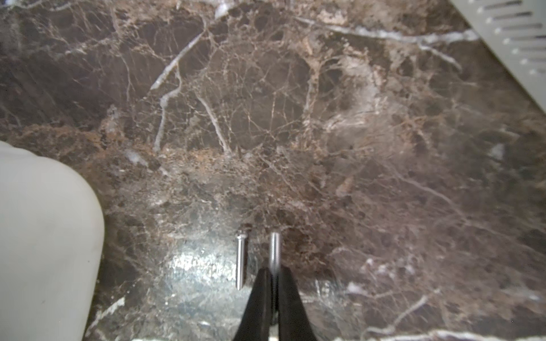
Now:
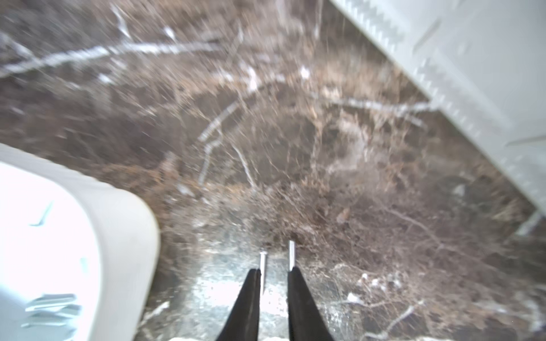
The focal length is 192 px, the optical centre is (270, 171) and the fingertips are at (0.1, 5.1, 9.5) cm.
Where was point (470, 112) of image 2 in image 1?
[525, 42]
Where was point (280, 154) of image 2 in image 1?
[262, 106]
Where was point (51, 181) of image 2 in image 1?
out of view
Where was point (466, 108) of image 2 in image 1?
[520, 36]
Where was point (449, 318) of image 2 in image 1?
[469, 309]
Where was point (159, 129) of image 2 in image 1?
[95, 74]
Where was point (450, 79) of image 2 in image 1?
out of view
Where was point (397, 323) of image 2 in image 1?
[407, 315]
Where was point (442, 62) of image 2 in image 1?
out of view
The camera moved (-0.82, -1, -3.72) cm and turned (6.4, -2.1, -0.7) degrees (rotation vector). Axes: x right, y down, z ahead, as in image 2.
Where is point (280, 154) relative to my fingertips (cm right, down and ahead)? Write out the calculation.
In image 1: (262, 106)
Lens distortion: small, but non-square pixels can throw off triangulation
Depth ≈ 15.3 cm
Right of the camera ≈ 0.8 cm
Down from the camera ≈ -1.2 cm
Offset = (right, down, depth) - fingertips = (0.8, -1.2, 15.3) - (0.1, 5.1, 9.5) = (0.7, -6.3, 5.8) cm
Would closing now pinch that exact spot? no
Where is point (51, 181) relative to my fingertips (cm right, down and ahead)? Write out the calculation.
In image 1: out of view, so can't triangulate
Depth ≈ 9.8 cm
Right of the camera = (x - centre x) × depth / focal length = (51 - 270) × 9.8 / 192 = -11.2 cm
Down from the camera = (y - centre y) × depth / focal length = (181 - 171) × 9.8 / 192 = 0.5 cm
Offset = (right, down, depth) - fingertips = (-11.2, 0.5, 9.8) - (0.1, 5.1, 9.5) = (-11.3, -4.6, 0.3) cm
Would closing now pinch that exact spot? no
